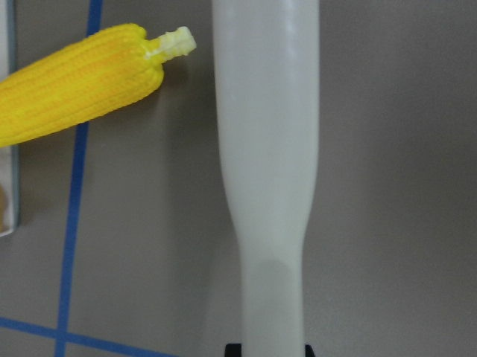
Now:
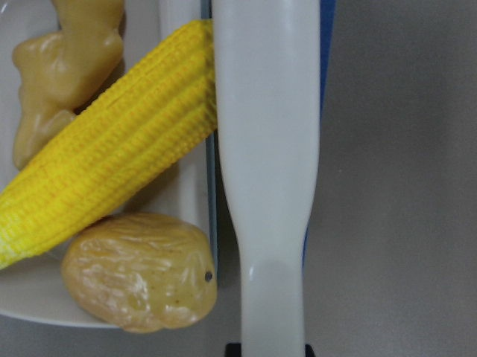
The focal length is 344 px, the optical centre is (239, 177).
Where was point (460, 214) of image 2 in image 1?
[178, 180]
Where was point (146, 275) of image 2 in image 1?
out of view
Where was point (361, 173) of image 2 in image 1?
[115, 147]
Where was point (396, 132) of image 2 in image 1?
[136, 120]
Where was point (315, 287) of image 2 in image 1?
[87, 226]
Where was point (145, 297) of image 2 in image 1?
out of view
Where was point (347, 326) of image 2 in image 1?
[109, 255]
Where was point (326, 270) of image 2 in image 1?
[94, 214]
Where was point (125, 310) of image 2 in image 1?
out of view
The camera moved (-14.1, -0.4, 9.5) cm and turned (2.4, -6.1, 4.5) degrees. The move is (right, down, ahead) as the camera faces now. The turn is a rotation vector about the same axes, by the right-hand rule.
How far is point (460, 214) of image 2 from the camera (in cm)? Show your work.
In image 1: (178, 180)
Lens distortion: small
Corrected for the turn = (178, 180) rotated by (-2.4, 6.1, -4.5) degrees = (216, 198)
Parallax in x = 216 − 460 = -244 px
Pixels from centre = 216 − 239 = -23 px
Depth = (focal length × move right − pixels from centre × move ahead) ÷ parallax = (344 × (-14.1) − (-23) × 9.5) ÷ (-244) = (-4850.4 − (-218.5)) ÷ (-244) = -4631.9 ÷ (-244) = 19.0 cm
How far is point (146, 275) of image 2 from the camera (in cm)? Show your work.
In image 1: out of view, so can't triangulate
Depth by eye ≈ 16.5 cm
